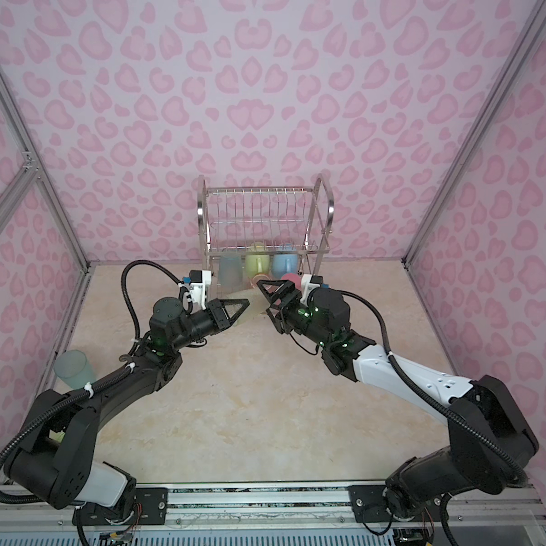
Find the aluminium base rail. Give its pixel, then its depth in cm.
(195, 506), 75.9 cm
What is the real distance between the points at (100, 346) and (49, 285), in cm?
26.2
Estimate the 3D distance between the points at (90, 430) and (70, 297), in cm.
85.1
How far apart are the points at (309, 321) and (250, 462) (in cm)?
37.7
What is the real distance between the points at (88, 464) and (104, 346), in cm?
59.0
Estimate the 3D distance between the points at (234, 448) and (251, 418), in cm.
8.6
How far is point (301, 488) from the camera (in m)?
0.78
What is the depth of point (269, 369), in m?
0.96
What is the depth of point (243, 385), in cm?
93.7
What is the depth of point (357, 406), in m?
0.90
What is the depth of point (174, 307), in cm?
64.4
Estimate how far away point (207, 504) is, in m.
0.76
